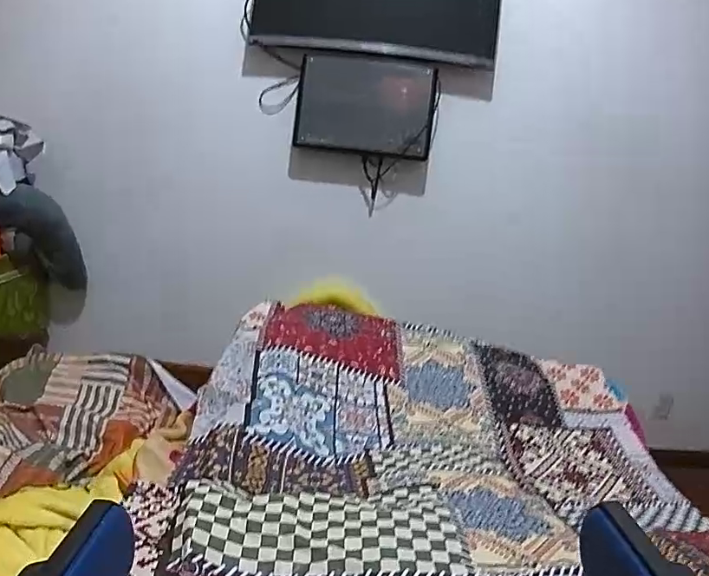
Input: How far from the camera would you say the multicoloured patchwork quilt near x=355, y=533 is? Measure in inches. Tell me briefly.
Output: Approximately 16.6 inches.
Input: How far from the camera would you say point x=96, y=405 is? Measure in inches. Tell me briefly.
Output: Approximately 39.4 inches.
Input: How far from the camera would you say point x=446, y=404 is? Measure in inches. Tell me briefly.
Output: Approximately 32.8 inches.
